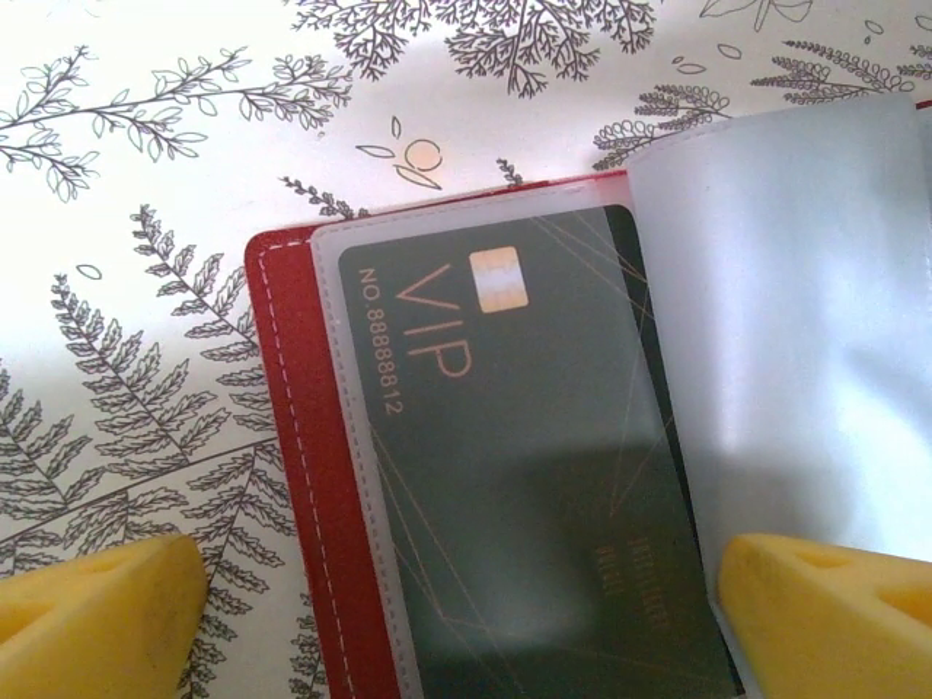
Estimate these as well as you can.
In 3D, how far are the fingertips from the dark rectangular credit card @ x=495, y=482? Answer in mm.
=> Roughly 13 mm.
